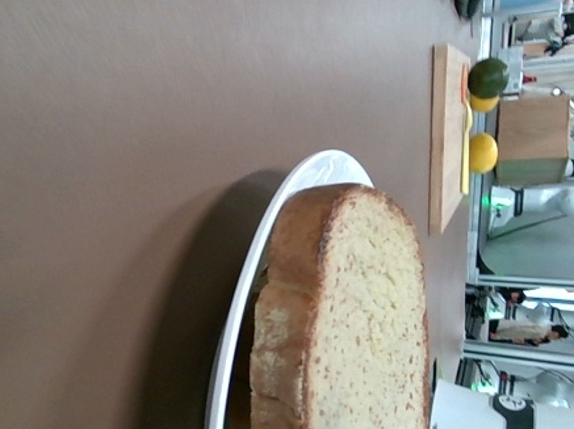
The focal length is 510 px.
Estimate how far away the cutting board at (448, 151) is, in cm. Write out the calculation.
Real size ≈ 24.1 cm
Edge pixels: (447, 225), (451, 46)
Apparent size = √((451 − 447)² + (225 − 46)²) = 179 px
Distance from the camera = focal length × real size ÷ apparent size = 510 × 24.1 ÷ 179 = 68.7 cm
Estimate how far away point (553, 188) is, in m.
2.35
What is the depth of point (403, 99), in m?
0.47
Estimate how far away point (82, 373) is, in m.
0.13
